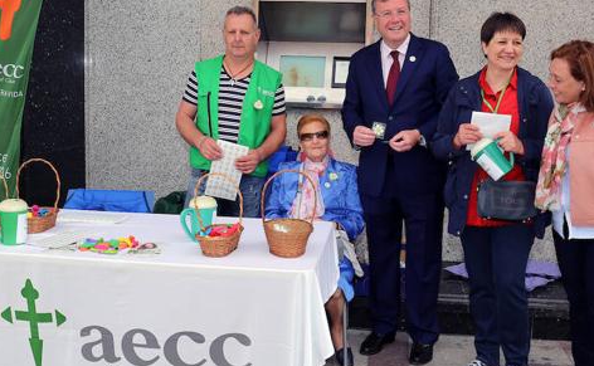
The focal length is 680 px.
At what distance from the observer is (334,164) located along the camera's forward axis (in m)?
3.33

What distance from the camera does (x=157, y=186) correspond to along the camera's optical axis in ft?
15.6

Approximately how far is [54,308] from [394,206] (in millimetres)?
1630

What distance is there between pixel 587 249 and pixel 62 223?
2.08 metres

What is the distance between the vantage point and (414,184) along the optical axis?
10.3 ft

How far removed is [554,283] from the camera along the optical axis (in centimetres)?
410

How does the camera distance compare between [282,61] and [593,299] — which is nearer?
[593,299]

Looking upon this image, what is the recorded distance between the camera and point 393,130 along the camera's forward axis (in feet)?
10.2

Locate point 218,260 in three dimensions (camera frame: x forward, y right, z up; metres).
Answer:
(2.22, -0.26, -0.25)

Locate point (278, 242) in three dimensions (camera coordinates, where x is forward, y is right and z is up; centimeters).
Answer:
(226, -6, -20)

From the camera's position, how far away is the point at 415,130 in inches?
121

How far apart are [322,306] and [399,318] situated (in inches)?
64.7

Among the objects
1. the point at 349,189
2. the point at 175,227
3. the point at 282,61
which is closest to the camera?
the point at 175,227

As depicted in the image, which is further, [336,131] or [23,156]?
[336,131]

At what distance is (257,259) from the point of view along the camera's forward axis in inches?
88.4

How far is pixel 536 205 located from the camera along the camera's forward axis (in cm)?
270

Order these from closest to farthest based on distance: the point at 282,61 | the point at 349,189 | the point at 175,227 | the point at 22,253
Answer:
1. the point at 22,253
2. the point at 175,227
3. the point at 349,189
4. the point at 282,61

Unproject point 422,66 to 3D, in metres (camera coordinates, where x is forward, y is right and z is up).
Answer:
(3.09, 0.57, 0.54)

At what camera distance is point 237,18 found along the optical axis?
3.20 meters

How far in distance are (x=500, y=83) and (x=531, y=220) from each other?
23.2 inches

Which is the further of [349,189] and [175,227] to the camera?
[349,189]

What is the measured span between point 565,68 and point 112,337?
6.27 feet

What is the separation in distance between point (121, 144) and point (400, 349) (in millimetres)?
2441
